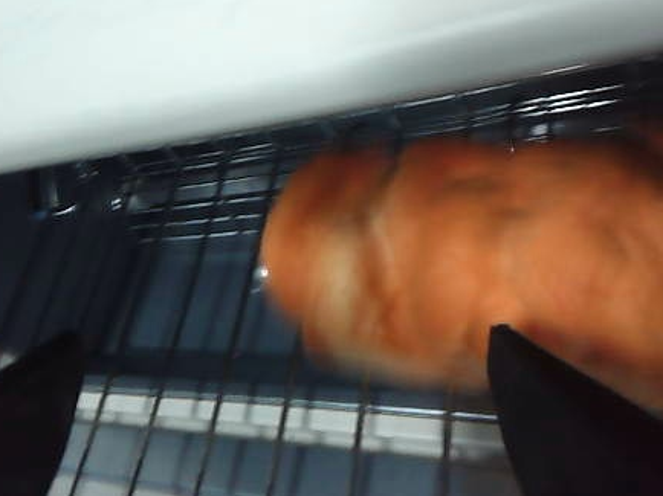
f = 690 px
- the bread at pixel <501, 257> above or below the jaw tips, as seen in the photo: above
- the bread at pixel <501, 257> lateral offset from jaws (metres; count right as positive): +0.040
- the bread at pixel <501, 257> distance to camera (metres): 0.131
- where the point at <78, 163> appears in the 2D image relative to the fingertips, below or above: above
